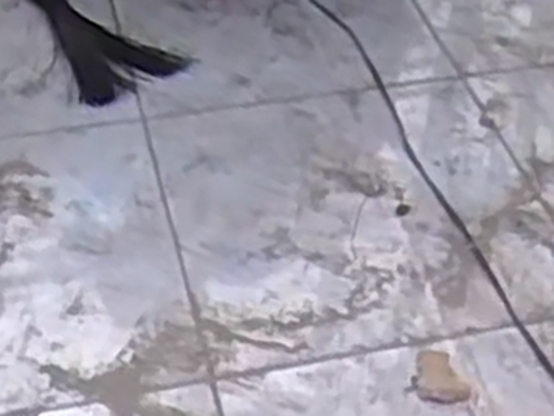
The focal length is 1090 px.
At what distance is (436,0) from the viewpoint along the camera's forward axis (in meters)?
1.509

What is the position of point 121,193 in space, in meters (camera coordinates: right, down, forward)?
(-0.171, -0.016, 1.202)

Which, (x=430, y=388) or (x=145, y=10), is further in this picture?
(x=145, y=10)

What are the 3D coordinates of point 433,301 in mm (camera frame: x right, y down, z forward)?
(156, 93, 1085)

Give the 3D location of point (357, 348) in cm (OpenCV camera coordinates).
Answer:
(7.7, 13.4, 104.1)

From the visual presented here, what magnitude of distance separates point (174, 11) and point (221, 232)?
45.2 centimetres

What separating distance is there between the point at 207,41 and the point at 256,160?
0.898 ft

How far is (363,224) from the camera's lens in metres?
1.174

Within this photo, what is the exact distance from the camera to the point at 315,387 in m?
1.007

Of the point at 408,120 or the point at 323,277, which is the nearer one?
the point at 323,277

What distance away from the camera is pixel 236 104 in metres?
1.319

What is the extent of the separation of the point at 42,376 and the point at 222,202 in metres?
0.287

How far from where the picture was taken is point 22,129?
4.181 feet

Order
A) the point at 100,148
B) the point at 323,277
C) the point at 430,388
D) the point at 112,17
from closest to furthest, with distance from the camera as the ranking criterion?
the point at 430,388 < the point at 323,277 < the point at 100,148 < the point at 112,17

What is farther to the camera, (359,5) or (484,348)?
(359,5)

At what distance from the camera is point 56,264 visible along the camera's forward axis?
1.117 m

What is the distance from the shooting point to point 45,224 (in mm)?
1168

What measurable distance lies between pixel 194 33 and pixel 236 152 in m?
0.276

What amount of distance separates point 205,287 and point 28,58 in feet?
1.480

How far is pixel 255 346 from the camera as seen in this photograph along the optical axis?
103.3cm

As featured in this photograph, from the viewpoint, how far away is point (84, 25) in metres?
1.431

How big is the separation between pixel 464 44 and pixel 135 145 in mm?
457

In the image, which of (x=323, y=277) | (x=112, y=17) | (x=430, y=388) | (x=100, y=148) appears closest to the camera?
(x=430, y=388)
